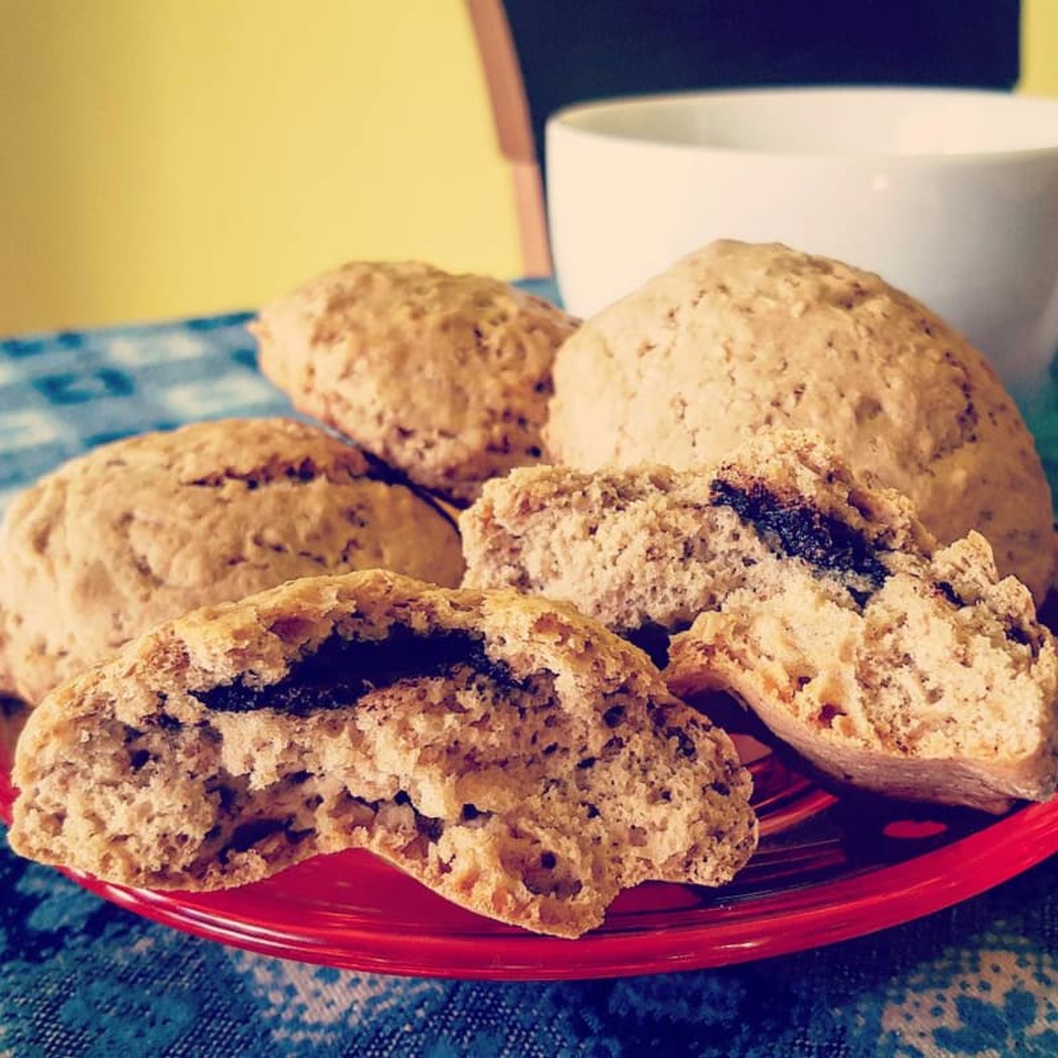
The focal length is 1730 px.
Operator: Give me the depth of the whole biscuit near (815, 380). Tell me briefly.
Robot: The camera is separated from the whole biscuit near (815, 380) by 0.24 m.
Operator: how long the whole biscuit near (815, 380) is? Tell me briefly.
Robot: Measured along its longest side, the whole biscuit near (815, 380) is about 0.07 m.
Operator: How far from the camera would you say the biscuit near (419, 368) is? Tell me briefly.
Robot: From where the picture was taken, the biscuit near (419, 368) is about 0.25 m away.
